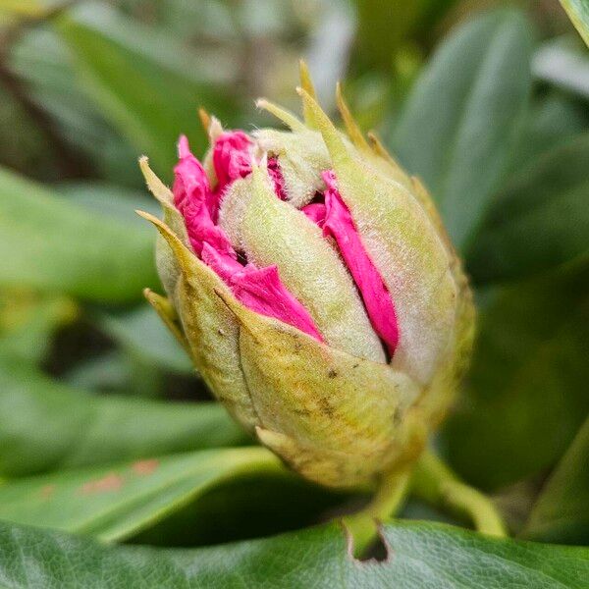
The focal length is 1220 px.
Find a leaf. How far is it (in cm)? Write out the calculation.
Pixel: (467, 116)
Edges: (455, 243), (495, 12)
Apparent size = sqrt((495 - 455)^2 + (243 - 12)^2) = 234 px
Physical size ≈ 3.9 cm
Depth = focal length * physical size / apparent size = 1220 * 3.9 / 234 = 20.3 cm
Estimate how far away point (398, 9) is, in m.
0.24
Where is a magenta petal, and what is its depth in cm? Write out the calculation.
Pixel: (218, 243)
Edges: (179, 141), (320, 340)
Apparent size = sqrt((320 - 179)^2 + (340 - 141)^2) = 244 px
Physical size ≈ 2.6 cm
Depth = focal length * physical size / apparent size = 1220 * 2.6 / 244 = 13.0 cm
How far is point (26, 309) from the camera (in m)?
0.27
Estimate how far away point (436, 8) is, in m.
0.24
